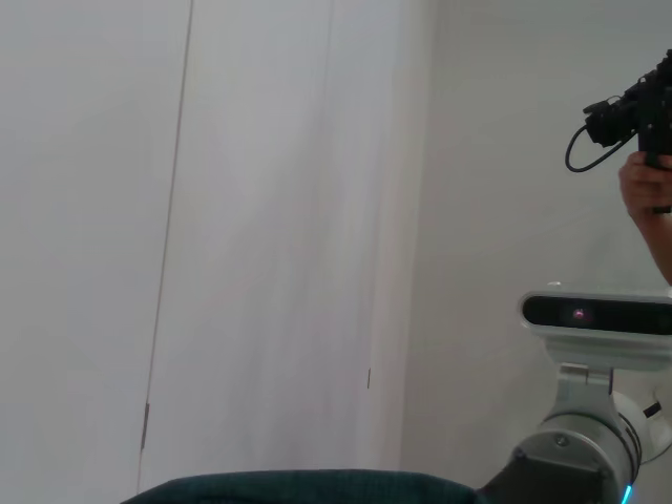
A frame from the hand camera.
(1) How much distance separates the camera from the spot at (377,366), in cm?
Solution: around 137.9 cm
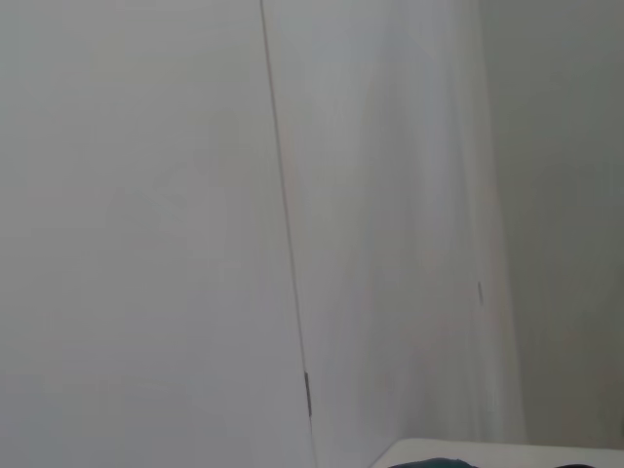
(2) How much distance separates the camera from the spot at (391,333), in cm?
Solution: around 79.3 cm
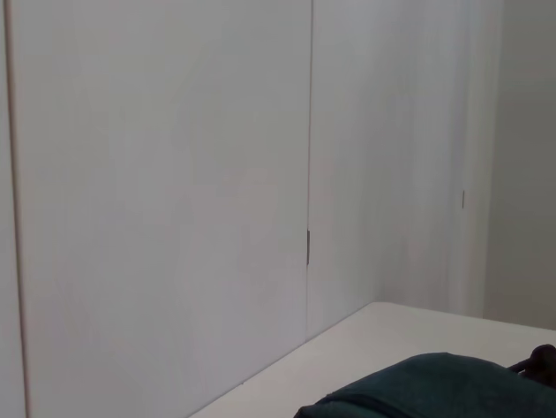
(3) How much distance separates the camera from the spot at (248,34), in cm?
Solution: around 52.2 cm
